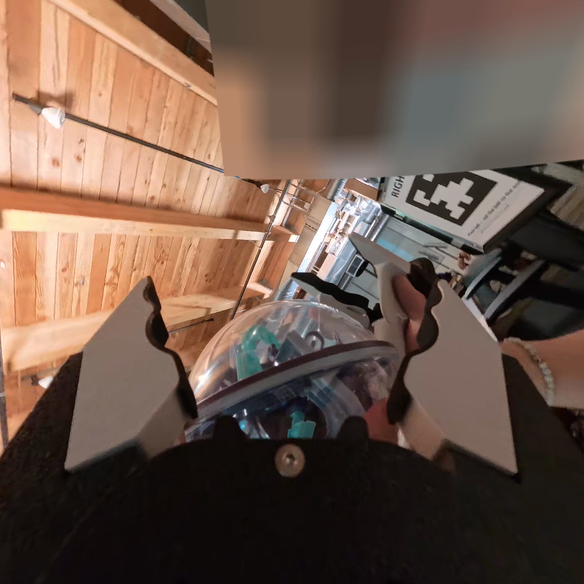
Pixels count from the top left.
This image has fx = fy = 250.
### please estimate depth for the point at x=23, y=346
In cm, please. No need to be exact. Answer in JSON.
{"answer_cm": 208}

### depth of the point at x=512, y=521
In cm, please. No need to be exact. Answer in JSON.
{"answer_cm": 5}

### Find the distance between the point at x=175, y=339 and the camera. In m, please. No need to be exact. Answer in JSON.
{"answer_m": 4.09}

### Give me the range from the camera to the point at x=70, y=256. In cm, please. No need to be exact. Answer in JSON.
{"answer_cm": 221}

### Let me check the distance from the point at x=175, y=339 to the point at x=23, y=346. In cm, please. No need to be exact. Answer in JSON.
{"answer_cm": 207}

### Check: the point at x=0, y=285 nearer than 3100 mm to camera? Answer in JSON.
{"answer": true}

